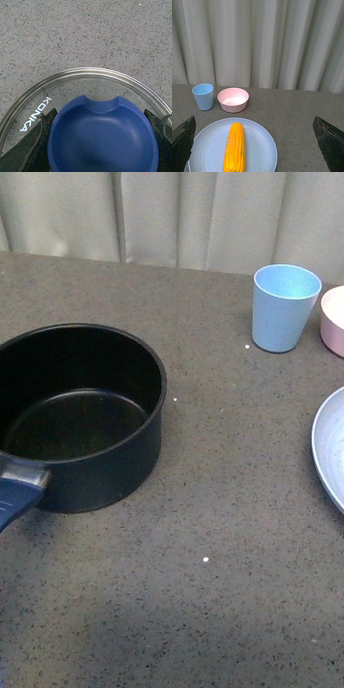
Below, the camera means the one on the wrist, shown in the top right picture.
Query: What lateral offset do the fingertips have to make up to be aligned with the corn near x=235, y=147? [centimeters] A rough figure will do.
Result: Left: 2 centimeters.
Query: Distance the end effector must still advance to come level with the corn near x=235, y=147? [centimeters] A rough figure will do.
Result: Approx. 15 centimeters.
